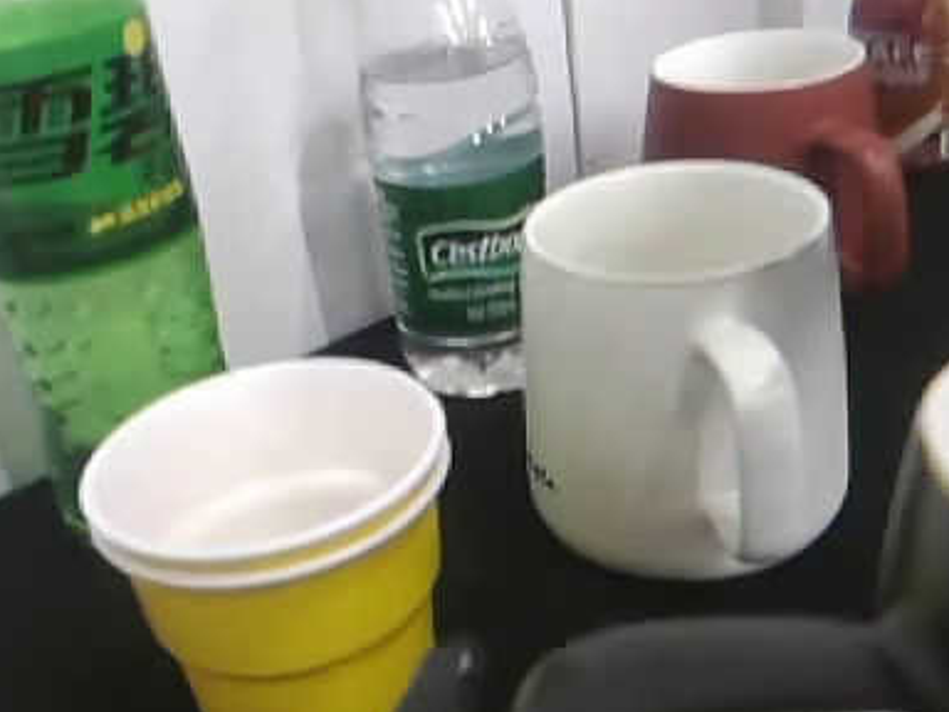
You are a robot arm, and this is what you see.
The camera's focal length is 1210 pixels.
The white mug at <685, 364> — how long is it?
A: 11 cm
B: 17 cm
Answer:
A
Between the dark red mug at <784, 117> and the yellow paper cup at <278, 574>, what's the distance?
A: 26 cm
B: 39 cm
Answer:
A
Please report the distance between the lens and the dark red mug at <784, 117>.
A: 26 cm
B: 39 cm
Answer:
B
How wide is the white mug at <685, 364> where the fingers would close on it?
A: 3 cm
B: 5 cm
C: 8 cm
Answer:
C
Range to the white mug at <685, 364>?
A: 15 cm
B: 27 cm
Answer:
B
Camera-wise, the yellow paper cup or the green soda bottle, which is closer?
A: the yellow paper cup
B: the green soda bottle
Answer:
A
